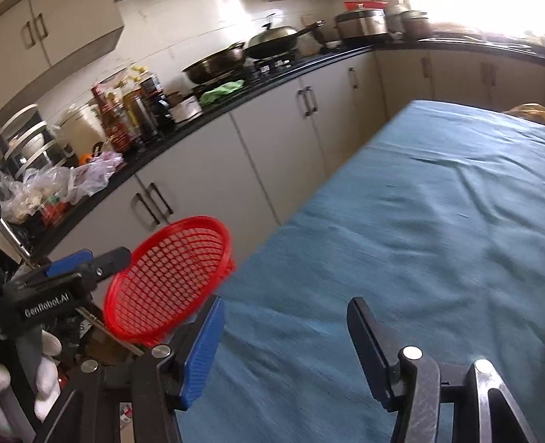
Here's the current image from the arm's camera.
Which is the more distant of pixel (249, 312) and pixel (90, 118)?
pixel (90, 118)
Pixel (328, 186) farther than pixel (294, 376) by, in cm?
16 cm
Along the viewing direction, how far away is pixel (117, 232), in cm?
71 cm
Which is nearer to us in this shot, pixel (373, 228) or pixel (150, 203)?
pixel (373, 228)
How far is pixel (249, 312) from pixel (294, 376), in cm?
7 cm
